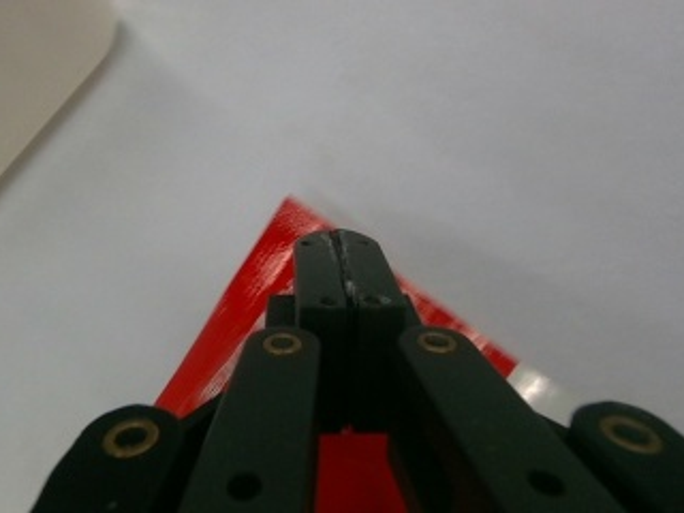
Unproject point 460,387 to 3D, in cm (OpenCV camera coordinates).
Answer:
(1.5, 1.7, 6.3)

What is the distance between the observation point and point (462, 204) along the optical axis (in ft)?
0.42

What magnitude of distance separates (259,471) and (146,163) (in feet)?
0.43

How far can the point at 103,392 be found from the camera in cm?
12.5

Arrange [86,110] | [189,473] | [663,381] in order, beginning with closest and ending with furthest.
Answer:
[189,473] → [663,381] → [86,110]

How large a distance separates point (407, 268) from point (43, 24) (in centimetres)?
13.0

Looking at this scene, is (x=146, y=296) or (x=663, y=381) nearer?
(x=663, y=381)

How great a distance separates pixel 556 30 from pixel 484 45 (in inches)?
0.81

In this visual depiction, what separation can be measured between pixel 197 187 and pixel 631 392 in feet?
0.41

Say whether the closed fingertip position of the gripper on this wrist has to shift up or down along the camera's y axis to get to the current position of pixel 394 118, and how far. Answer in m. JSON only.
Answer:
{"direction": "up", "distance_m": 0.048}

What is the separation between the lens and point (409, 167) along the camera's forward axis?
0.13 meters

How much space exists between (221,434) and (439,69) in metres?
0.13

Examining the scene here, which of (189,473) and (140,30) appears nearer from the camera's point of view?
(189,473)

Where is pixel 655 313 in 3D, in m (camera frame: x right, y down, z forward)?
(0.070, 0.013, 0.110)

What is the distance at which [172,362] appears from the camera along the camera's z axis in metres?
0.12

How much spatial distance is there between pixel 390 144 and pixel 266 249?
48mm

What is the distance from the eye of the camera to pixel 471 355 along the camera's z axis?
0.07 metres

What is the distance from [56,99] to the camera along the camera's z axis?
5.92 inches

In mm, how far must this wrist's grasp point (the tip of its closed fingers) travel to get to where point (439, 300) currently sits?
26

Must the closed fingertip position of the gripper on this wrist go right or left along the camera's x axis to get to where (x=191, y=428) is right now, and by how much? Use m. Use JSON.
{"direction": "left", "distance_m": 0.020}

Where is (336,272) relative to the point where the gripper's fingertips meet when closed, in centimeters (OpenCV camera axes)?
(-0.1, -0.3, -2.6)

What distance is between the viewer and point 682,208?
11.8 cm

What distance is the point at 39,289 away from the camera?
141 mm

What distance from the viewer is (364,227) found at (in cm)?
13.0

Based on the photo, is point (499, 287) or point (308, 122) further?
point (308, 122)

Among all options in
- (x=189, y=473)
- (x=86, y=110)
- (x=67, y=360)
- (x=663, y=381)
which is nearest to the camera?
(x=189, y=473)

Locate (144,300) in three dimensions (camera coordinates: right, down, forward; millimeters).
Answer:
(-59, 13, 133)
